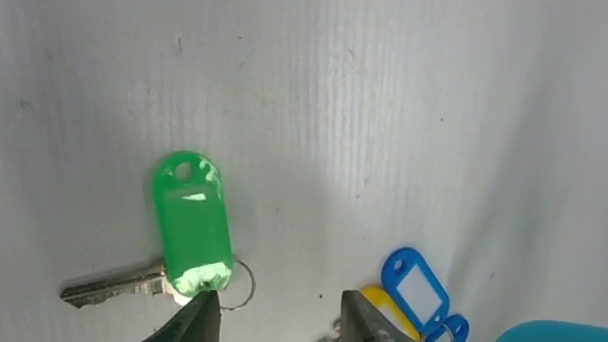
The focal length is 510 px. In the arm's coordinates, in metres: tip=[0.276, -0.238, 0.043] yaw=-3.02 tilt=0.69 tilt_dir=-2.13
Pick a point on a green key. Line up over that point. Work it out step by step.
Green key: at (190, 203)
Going straight down, the gripper lands at: (235, 261)
Offset right in the image ≈ -0.016 m
Offset up in the image ≈ 0.025 m
Image right, in the arm's axes = (cos(yaw), sin(yaw)) = (cos(-3.02), sin(-3.02)) = (-0.993, -0.121)
Image up, in the arm's axes = (-sin(yaw), cos(yaw)) = (0.121, -0.993)
Move = offset right · image right + offset up · image up = -0.016 · (-0.993, -0.121) + 0.025 · (0.121, -0.993) = (0.019, -0.023) m
New position = tip + move = (0.276, -0.238) + (0.019, -0.023) = (0.295, -0.261) m
Length of the move = √(0.019² + (-0.023)²) = 0.030 m
Lined up to begin with (within 0.02 m)? 0.030 ≥ 0.02, so no
